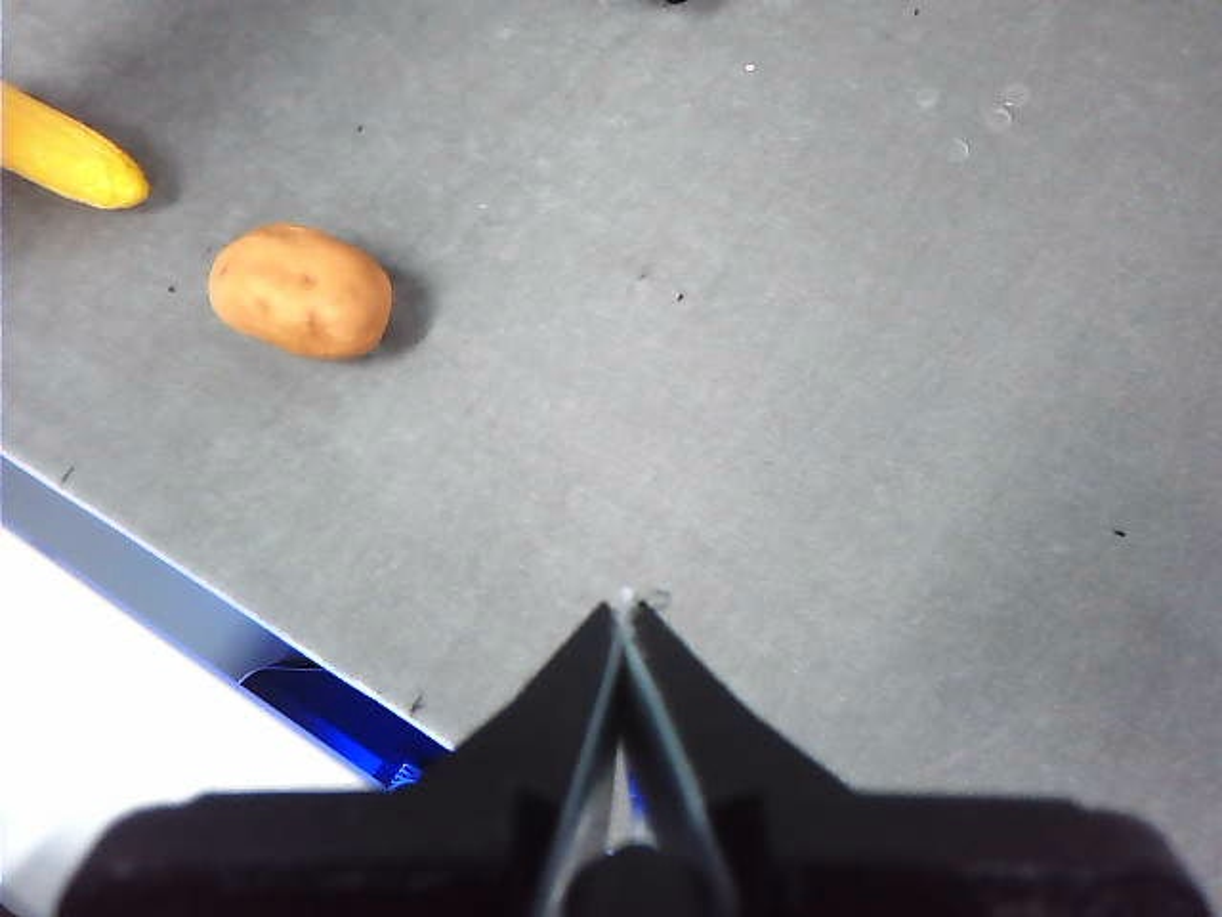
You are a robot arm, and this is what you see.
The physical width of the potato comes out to 6.0 cm.
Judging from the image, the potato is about 8.8 cm long.
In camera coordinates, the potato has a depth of 41.1 cm.
